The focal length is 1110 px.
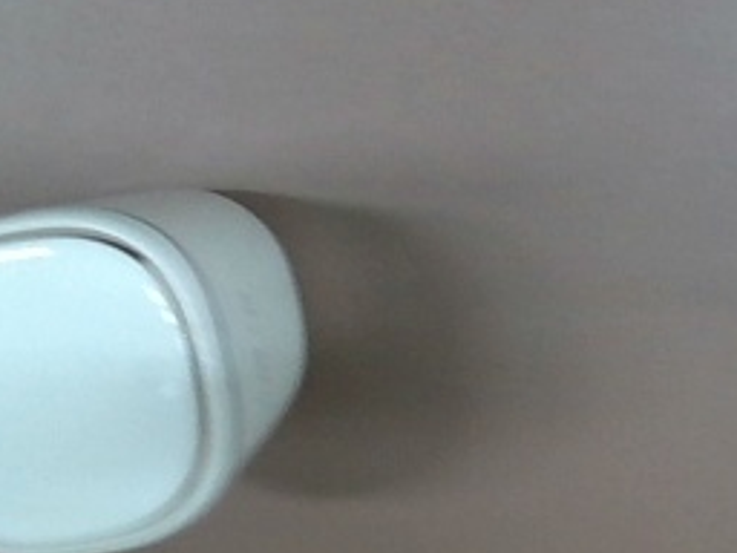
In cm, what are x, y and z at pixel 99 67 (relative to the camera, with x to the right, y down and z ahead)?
(-12.5, -10.0, 55.0)

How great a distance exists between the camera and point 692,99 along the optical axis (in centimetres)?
48.9

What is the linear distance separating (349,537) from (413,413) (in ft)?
0.24

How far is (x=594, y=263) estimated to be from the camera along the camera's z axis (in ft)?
1.69

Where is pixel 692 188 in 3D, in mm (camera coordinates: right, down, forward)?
(150, -41, 497)

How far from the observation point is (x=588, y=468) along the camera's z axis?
534 millimetres

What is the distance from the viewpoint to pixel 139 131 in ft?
1.81

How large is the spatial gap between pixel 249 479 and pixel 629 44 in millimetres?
284

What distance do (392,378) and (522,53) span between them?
169 millimetres

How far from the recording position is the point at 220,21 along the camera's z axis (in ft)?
1.74

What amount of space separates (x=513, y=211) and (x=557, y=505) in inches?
5.78

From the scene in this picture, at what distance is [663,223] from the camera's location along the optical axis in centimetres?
50.3

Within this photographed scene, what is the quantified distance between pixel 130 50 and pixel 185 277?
0.17 meters

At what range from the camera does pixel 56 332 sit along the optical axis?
429 mm

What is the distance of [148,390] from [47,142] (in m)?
0.19

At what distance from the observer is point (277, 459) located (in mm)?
569

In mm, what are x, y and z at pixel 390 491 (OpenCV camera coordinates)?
(13, 106, 560)

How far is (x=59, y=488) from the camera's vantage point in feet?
1.45
